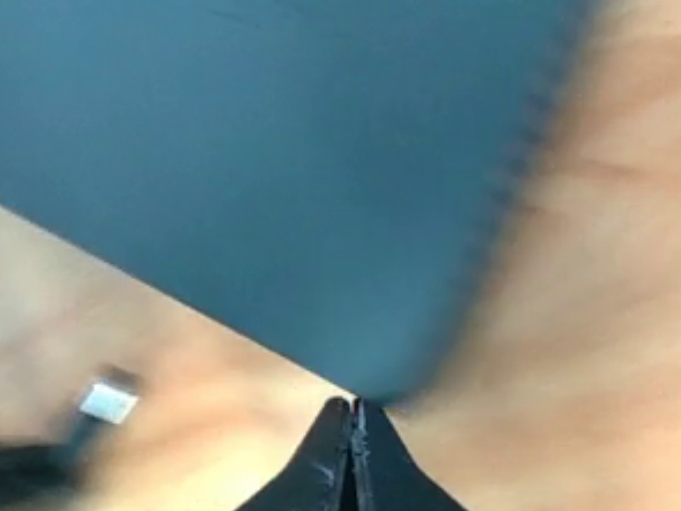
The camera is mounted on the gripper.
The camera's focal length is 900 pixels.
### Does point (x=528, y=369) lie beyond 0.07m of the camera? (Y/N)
Y

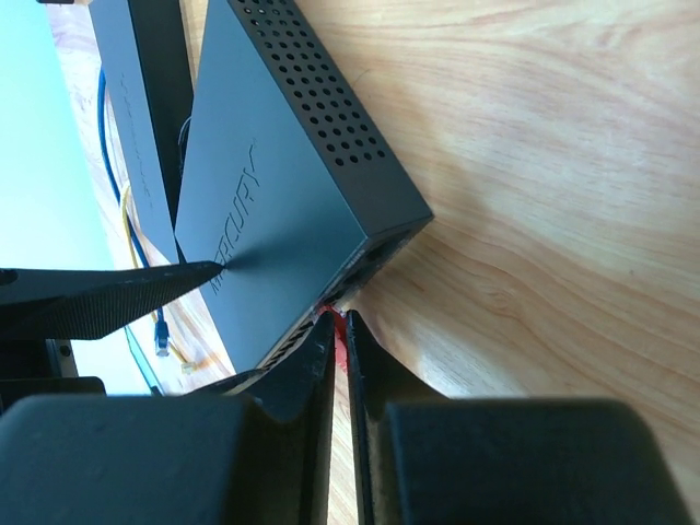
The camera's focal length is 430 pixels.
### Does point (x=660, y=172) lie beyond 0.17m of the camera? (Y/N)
N

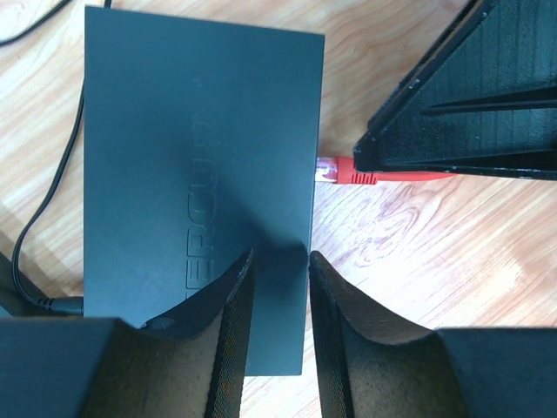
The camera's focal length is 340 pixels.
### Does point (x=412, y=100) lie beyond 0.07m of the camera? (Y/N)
Y

